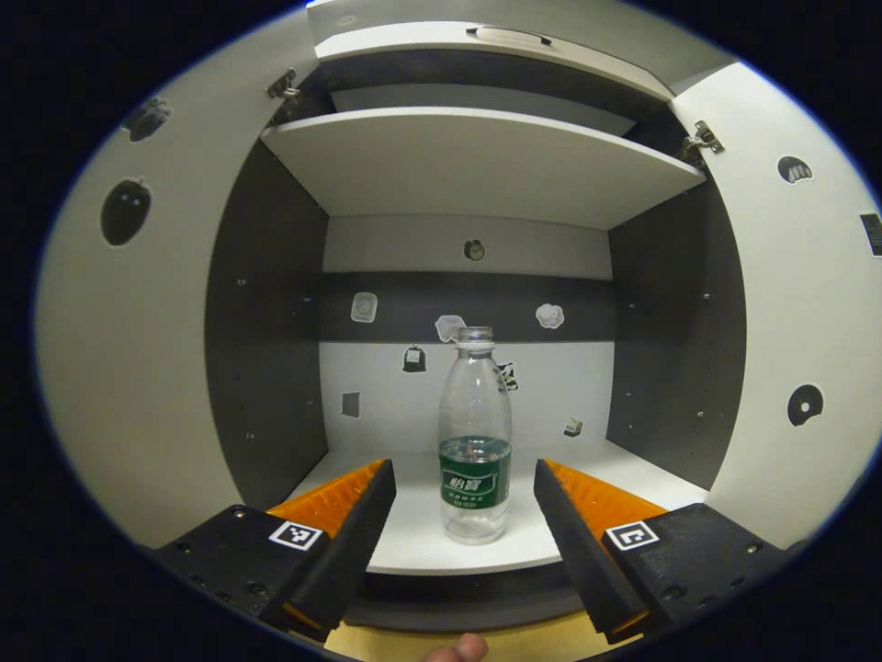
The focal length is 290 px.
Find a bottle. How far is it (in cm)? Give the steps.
Pixel: (475, 437)
Edge pixels: (437, 435), (511, 435)
Span in pixels = 511 - 437 = 74 px
Physical span: about 5.9 cm
Distance = focal length * physical span / span in pixels = 290 * 5.9 / 74 = 23.1 cm
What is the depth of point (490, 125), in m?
0.213
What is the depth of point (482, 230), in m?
0.448
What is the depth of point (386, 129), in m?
0.211
